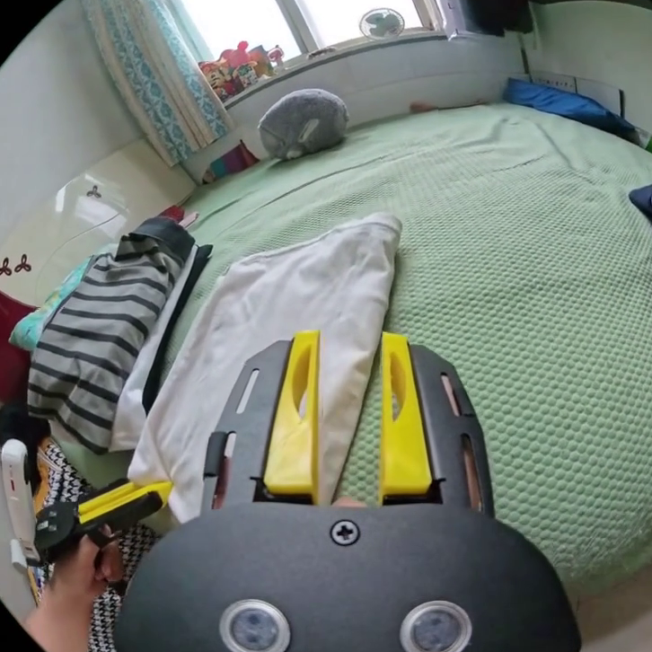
1. How far off is the t-shirt at pixel (280,319) from whoever took this picture (centimeters)? A rough figure will do.
29 cm
2. please estimate depth for the grey cushion at pixel (303,120)
In centimeters, please. A rough figure will do.
92 cm
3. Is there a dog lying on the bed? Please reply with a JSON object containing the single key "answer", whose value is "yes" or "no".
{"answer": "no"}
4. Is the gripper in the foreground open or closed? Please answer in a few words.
It is open.
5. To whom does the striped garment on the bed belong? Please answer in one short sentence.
The owner of the striped garment cannot be determined from the photo.
6. Please estimate how far the point at (574,376) lies from the grey cushion at pixel (303,120). In centimeters, please. A rough figure will do.
128 cm
